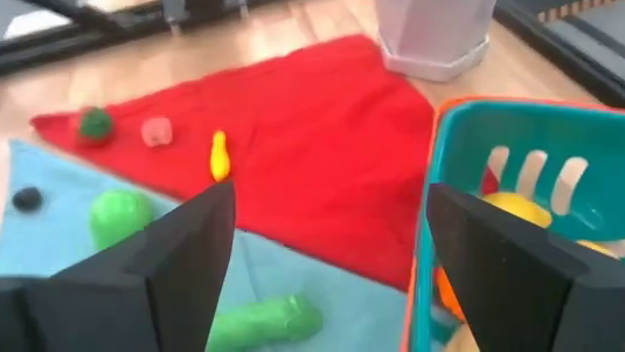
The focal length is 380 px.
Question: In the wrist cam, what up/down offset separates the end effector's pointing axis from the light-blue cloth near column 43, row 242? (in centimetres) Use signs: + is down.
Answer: +16.0

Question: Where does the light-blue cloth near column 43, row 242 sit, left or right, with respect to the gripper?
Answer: left

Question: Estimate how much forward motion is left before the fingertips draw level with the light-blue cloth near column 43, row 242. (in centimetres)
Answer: 20.1

